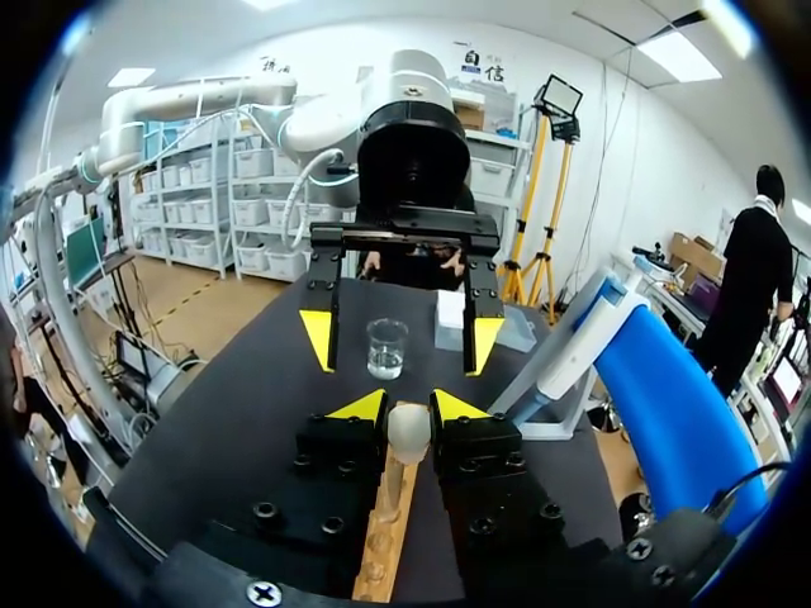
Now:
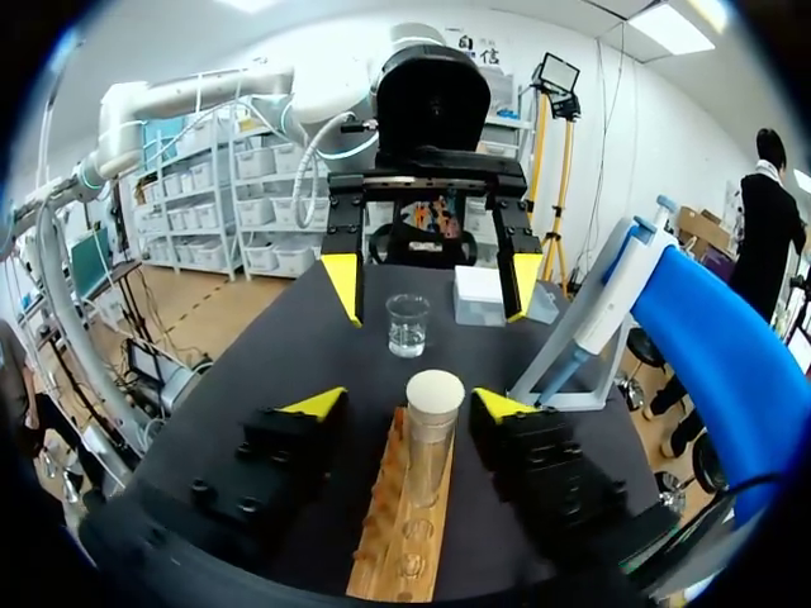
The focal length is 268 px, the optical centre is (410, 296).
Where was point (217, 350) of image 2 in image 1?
[204, 348]
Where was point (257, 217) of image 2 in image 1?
[252, 217]
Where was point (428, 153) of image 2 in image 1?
[406, 210]
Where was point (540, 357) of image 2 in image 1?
[512, 387]
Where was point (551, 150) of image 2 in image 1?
[548, 171]
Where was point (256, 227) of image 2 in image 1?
[250, 227]
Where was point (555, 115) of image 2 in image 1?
[554, 137]
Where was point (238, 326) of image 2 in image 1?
[226, 325]
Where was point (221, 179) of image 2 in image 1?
[218, 176]
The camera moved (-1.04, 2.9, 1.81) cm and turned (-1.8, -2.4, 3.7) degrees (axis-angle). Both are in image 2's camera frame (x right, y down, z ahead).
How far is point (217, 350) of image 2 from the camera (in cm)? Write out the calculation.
In image 1: (204, 348)
Lens distortion: too large to triangulate
Estimated depth: about 139.7 cm
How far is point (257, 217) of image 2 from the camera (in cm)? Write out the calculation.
In image 1: (252, 217)
Lens distortion: too large to triangulate
Estimated depth: about 189.0 cm
